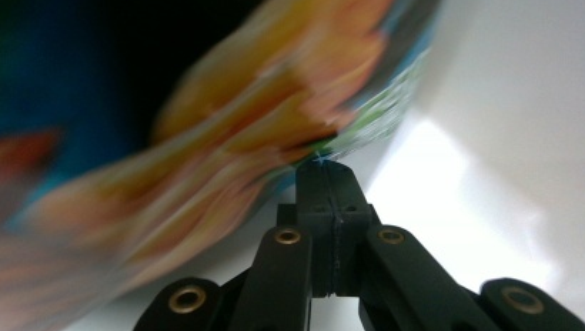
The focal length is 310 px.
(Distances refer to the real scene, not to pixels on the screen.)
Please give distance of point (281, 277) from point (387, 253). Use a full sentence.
The Euclidean distance from point (281, 277) to point (387, 253) measures 1 inch.
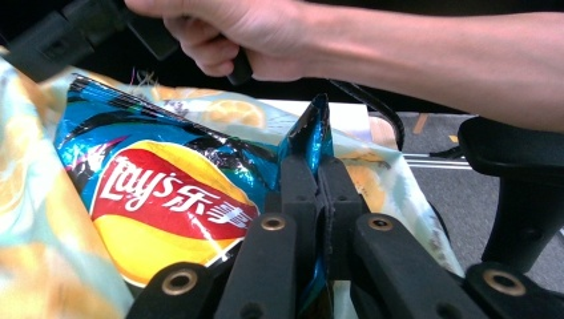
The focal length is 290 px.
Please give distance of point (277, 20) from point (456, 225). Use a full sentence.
The Euclidean distance from point (277, 20) to point (456, 225) measures 45 inches.
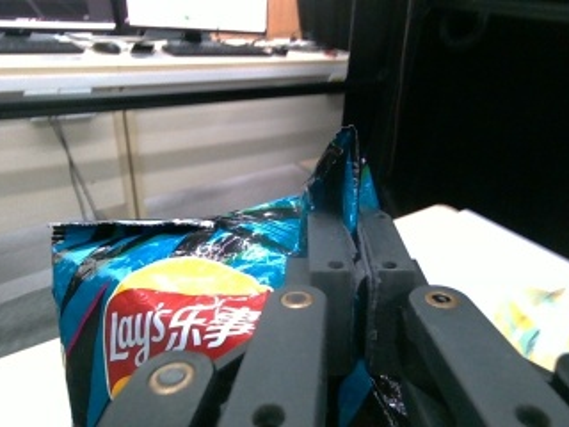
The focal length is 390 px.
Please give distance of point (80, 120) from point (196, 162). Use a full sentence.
The Euclidean distance from point (80, 120) to point (196, 162) measures 18 inches.
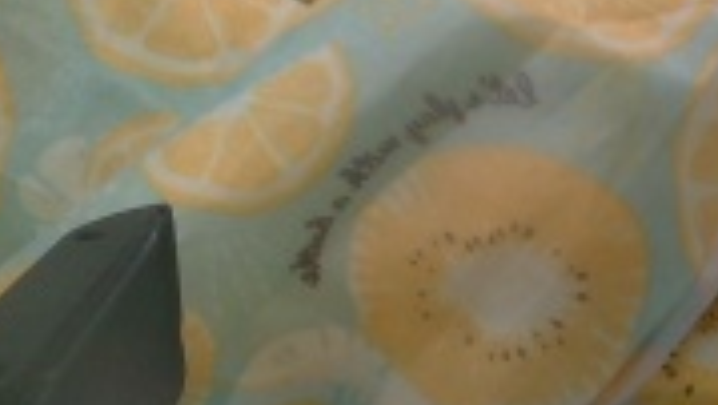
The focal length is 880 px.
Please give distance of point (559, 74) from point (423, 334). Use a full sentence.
The Euclidean distance from point (559, 74) to point (423, 334) measures 2 inches.
